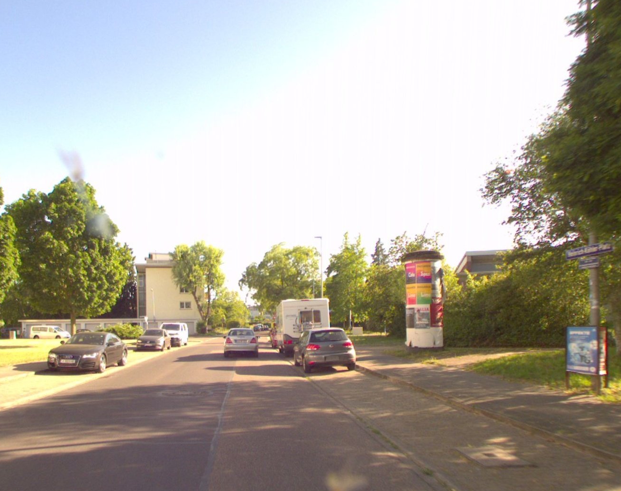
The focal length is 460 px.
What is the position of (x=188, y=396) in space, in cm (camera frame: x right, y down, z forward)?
(-266, 323, 938)

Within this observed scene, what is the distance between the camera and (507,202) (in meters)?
16.0

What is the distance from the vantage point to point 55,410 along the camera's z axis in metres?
7.88

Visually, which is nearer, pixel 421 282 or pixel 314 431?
pixel 314 431

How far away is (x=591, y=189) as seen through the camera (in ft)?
26.2

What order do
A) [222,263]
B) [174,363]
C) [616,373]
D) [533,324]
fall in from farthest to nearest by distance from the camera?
1. [222,263]
2. [533,324]
3. [174,363]
4. [616,373]

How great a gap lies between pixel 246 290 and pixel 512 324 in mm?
53006

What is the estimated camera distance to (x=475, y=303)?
23.1 meters

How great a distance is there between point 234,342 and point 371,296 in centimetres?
2160

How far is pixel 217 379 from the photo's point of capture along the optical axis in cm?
1266

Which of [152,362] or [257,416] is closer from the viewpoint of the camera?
[257,416]

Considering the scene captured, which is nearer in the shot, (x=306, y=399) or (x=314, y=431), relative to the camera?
(x=314, y=431)

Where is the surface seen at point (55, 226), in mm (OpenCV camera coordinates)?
(-16312, -1350, 27601)

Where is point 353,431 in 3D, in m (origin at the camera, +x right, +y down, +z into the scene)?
(0.62, 2.71, 6.68)

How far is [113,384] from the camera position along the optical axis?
11784 millimetres

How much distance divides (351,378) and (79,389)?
7.67m

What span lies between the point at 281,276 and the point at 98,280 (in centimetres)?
4432

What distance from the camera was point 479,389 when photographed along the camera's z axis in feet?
32.5

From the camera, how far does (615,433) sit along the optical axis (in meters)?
6.17

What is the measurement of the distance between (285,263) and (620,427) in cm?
6335

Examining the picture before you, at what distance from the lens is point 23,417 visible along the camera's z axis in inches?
280

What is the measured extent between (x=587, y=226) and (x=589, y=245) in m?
2.20

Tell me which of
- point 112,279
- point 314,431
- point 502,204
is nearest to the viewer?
point 314,431
